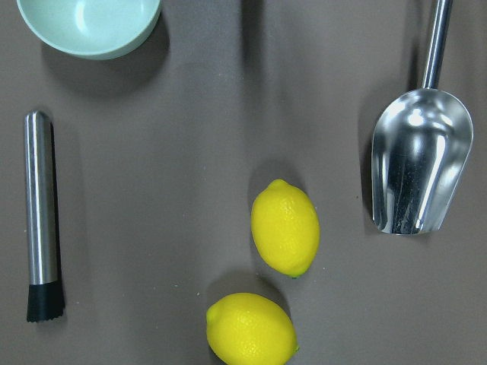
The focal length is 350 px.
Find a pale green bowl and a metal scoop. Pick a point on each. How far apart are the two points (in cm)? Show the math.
Pale green bowl: at (93, 30), depth ≈ 37.0 cm
Metal scoop: at (423, 133), depth ≈ 35.1 cm
Difference in the image plane ≈ 35.5 cm
Depth difference = 37.0 - 35.1 = 1.9 cm
Distance = sqrt(difference in the image plane^2 + depth difference^2) = sqrt(35.5^2 + 1.9^2) = 35.6 cm
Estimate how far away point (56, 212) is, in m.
0.366
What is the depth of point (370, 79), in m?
0.383
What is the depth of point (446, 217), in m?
0.377
